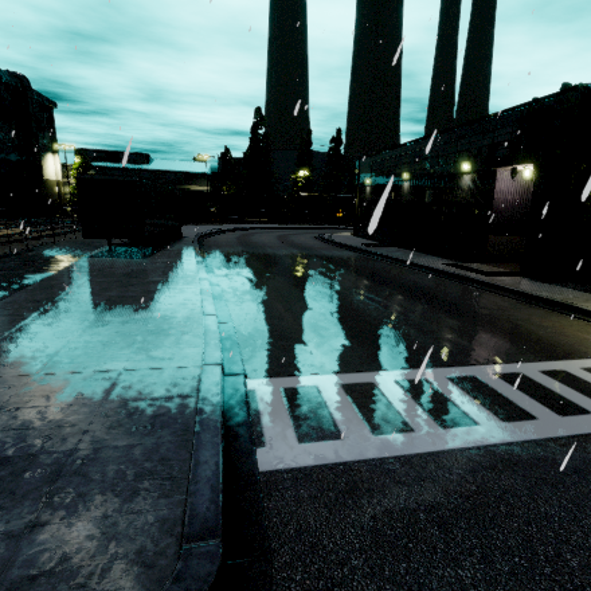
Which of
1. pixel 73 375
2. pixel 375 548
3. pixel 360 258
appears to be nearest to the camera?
pixel 375 548

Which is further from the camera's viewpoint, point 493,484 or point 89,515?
point 493,484

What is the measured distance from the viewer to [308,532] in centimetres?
398

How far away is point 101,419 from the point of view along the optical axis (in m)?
5.76

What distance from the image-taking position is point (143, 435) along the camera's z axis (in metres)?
5.34

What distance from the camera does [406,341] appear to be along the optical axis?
10.0 m

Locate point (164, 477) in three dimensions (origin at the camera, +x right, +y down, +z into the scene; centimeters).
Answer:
(-133, 189, 449)

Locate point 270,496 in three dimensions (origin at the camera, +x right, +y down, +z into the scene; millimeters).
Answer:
(-254, 2174, 4538)

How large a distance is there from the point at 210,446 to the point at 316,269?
57.5 feet

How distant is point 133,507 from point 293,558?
156cm

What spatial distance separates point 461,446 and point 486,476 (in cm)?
67

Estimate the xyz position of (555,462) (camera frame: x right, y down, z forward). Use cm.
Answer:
(334, 215, 500)

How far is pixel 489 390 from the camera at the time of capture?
7.25 meters

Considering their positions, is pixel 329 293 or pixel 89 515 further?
pixel 329 293

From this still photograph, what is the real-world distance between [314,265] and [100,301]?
13017 mm

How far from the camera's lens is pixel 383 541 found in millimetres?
3818

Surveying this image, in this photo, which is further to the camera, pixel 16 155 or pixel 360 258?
pixel 16 155

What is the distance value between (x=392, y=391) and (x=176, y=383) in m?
3.56

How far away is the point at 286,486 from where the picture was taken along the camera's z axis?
15.4 feet

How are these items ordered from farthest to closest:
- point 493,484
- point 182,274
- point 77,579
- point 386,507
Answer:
point 182,274
point 493,484
point 386,507
point 77,579

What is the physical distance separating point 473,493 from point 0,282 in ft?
57.2

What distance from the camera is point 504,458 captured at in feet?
16.8

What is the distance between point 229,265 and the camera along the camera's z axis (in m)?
22.7
